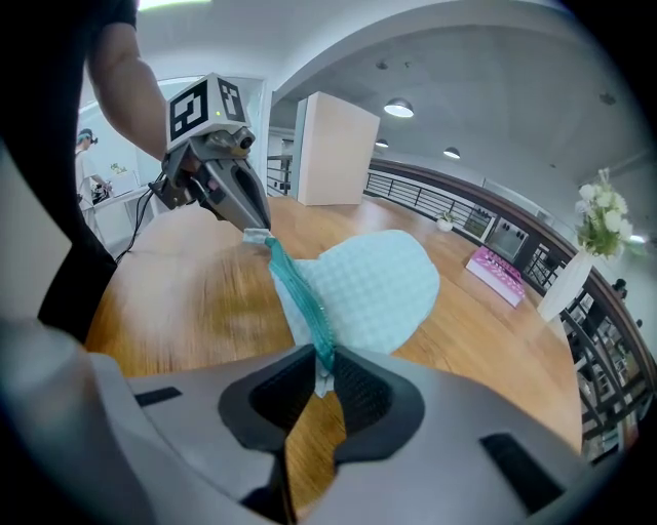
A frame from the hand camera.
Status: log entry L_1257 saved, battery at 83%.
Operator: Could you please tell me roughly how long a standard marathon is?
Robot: About 42.2 kilometres.
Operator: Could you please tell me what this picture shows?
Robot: It shows a gripper's view of a pale, checked pouch with a teal zipper held over a wooden table, with a second gripper at the pouch's other end.
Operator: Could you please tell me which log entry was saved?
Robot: The saved log entry is L_1257.
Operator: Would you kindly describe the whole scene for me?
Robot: Two grippers hold a pale, checked pouch by its zipper above a wooden table, and a person's arm is near the farther gripper. A pink box and a white vase of flowers stand on the table to the right. Behind them are a railing, ceiling lights and a bright indoor space.
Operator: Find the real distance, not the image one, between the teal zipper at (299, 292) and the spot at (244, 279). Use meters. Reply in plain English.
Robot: Looks like 0.080 metres.
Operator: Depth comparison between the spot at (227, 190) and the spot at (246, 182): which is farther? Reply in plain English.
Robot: Farther: the spot at (246, 182)
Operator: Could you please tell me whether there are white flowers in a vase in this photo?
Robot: Yes, there are white flowers in a white vase.
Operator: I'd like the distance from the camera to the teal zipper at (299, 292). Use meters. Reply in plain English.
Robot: The depth is 0.144 metres.
